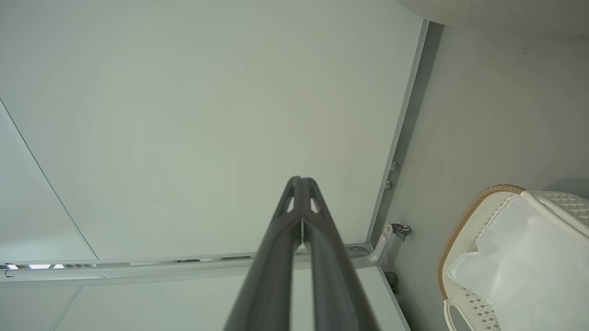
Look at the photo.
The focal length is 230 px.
Which is the more faraway one, the surface at (218, 311) or the surface at (168, 257)? Tell me briefly.
Probably the surface at (168, 257).
Which is the more faraway one, the surface at (63, 271) or the surface at (504, 128)? Tell me briefly.
Probably the surface at (63, 271).
Which is the more faraway one, the surface at (305, 122) or the surface at (235, 202)? Tell me briefly.
Probably the surface at (235, 202).
Distance of the surface at (413, 292) from the lens? Tell me briefly.
About 79.3 centimetres from the camera.
How far from the surface at (168, 257) is the surface at (235, 202)? Tell me briefly.
It's about 43.5 centimetres.
